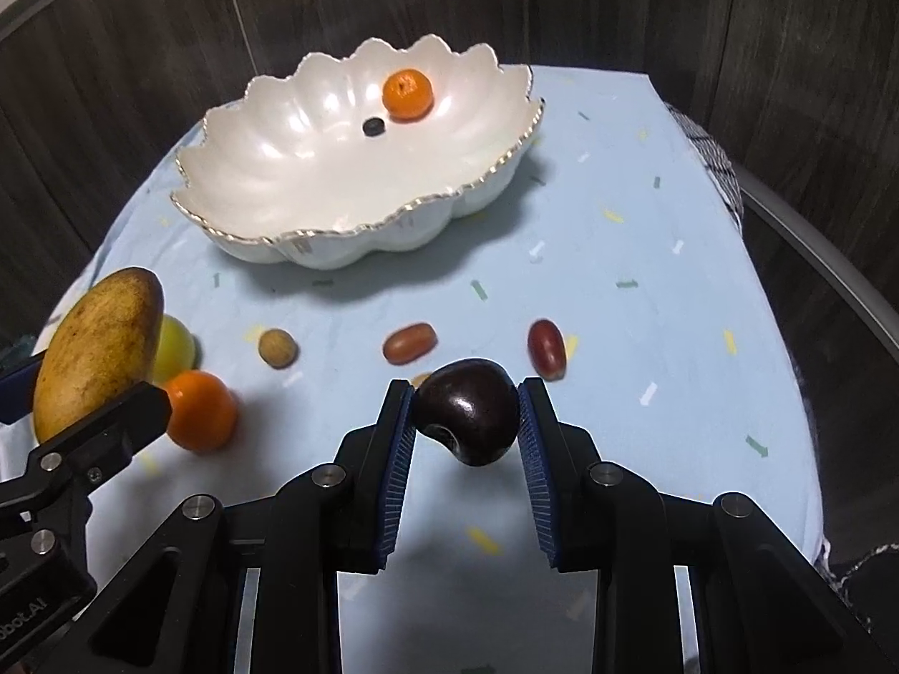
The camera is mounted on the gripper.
**The cloth at <610, 237> would vanish from the frame earliest under a pan in which direction, right or left?**
left

**Suppose the image were accidentally flipped left-to-right. On which side of centre would the cloth at <610, 237> then be, left or right?**
left

